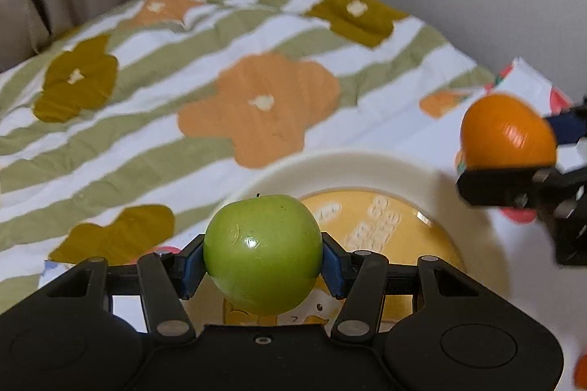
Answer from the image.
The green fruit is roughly 5.0 centimeters across.
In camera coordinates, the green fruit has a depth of 11.5 centimeters.
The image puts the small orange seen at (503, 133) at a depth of 10.4 centimeters.
